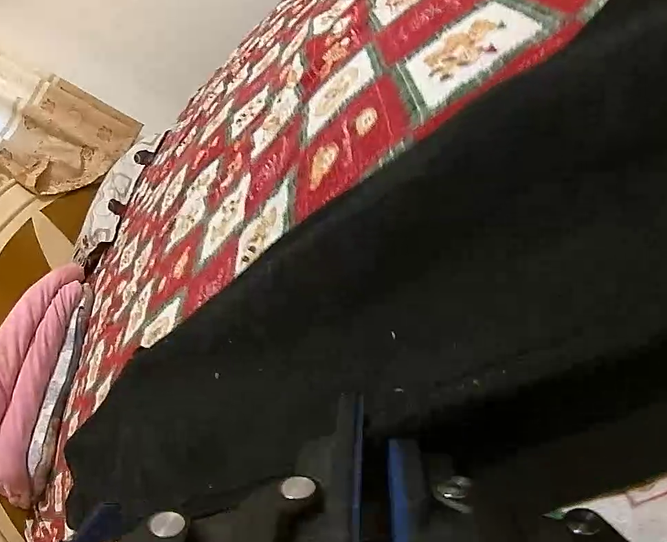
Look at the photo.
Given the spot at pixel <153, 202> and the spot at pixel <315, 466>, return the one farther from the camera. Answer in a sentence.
The spot at pixel <153, 202> is farther.
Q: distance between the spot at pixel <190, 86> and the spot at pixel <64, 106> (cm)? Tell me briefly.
Approximately 69 cm.
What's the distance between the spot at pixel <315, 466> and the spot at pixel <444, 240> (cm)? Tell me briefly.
Looks like 7 cm.
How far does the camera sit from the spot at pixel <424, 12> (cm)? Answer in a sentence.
It's about 28 cm away.
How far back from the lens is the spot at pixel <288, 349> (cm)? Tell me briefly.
About 17 cm from the camera.
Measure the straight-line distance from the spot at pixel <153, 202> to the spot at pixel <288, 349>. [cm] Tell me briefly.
73 cm
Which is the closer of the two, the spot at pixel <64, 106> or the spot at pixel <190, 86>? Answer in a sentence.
Pretty sure it's the spot at pixel <64, 106>.
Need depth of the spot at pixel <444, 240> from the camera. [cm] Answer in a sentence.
It's roughly 12 cm from the lens.
